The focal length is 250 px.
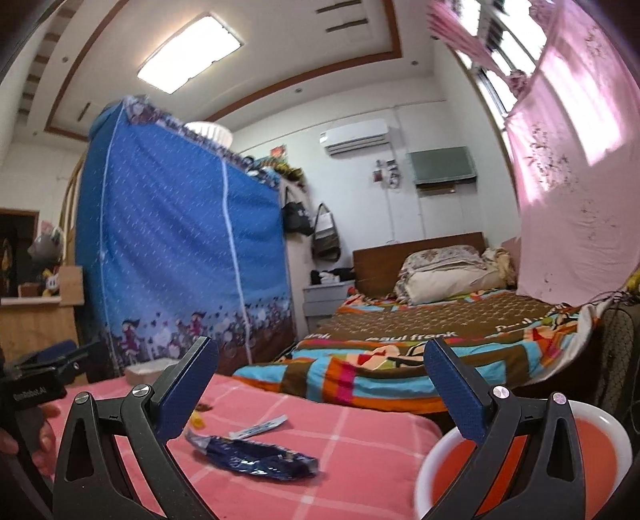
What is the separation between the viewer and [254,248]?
1590 mm

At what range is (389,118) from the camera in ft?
8.277

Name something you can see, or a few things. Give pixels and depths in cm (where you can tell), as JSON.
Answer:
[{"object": "bin", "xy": [600, 424]}, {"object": "wrapper", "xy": [256, 460], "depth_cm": 18.4}]

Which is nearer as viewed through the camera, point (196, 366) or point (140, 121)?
point (196, 366)

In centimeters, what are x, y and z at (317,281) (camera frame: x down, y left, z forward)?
(14.3, -0.6, 250.2)

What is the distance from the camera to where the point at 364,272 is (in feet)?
8.240

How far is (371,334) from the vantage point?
45.41 inches

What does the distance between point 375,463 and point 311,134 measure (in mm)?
3320

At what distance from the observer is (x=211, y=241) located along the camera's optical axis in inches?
47.68

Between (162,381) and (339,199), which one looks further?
(339,199)

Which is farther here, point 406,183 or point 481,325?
point 406,183

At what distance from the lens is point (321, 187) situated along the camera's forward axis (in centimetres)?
282.8

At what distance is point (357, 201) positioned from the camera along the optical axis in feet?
8.779

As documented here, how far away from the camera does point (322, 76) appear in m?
2.470

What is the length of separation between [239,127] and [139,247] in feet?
10.884

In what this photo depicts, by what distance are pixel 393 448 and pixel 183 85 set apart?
3.792 m

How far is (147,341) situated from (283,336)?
3.691 ft

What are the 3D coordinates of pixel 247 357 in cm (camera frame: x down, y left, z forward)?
(52.5, 40.4, 133.0)
